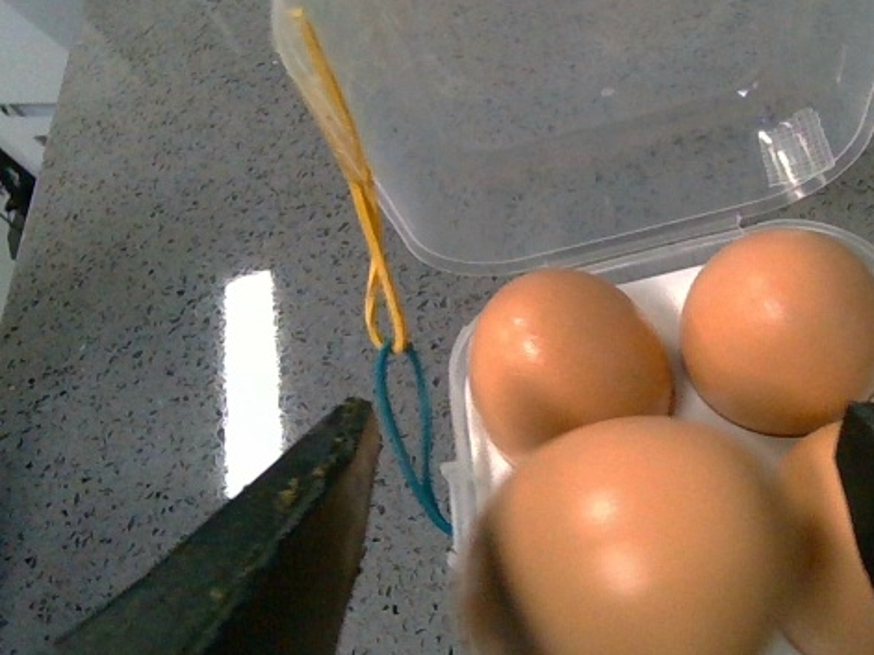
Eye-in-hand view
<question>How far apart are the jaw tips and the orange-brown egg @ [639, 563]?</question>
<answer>roughly 19 mm</answer>
